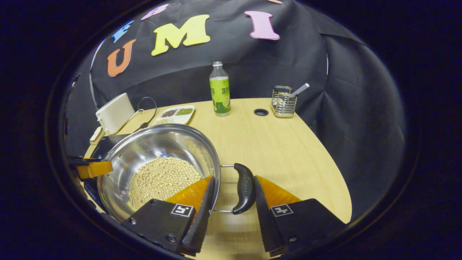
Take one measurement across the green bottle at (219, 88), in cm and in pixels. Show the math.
Real size ≈ 5.8 cm
Endpoints: (210, 90), (229, 87)
Size in pixels = √((229 − 210)² + (90 − 87)²) = 19 px
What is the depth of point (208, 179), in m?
0.13
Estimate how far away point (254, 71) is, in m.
0.53
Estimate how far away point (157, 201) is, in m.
0.06
